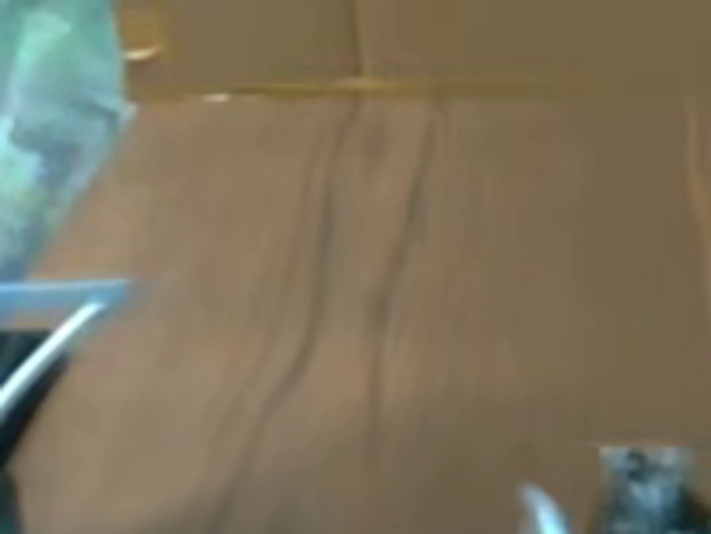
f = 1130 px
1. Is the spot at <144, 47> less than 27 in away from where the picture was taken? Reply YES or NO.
NO.
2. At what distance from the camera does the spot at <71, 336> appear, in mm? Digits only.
712
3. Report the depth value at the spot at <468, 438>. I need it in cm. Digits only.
60.8
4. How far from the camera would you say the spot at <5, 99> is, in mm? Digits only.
1043
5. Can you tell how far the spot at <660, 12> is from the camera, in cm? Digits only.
88.2
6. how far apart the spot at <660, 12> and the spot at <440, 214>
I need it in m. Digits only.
0.256
